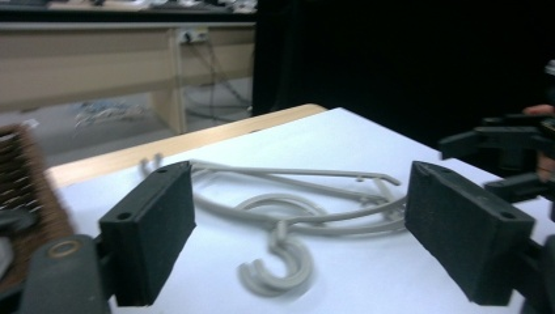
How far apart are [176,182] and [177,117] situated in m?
1.78

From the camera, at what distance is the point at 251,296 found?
10.98 inches

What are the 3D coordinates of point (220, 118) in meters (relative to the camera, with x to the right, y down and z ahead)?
(-0.398, -0.272, 2.036)

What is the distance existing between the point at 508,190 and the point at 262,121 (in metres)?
0.51

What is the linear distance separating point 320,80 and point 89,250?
142.9 cm

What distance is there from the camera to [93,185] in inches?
15.57

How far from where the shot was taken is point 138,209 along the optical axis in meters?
0.07

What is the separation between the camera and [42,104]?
4.311 ft

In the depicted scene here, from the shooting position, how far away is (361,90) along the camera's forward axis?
121.7cm

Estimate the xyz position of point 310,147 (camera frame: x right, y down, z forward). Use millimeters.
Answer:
(67, -17, 544)

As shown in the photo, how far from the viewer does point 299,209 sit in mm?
379

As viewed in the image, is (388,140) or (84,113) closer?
(388,140)

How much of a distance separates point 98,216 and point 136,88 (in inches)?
54.59

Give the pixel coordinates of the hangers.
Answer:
(295, 202)

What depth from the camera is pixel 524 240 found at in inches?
2.53

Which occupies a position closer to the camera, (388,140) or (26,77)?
(388,140)

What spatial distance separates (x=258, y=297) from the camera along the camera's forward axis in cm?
27.8

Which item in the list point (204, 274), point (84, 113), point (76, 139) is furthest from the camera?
point (84, 113)
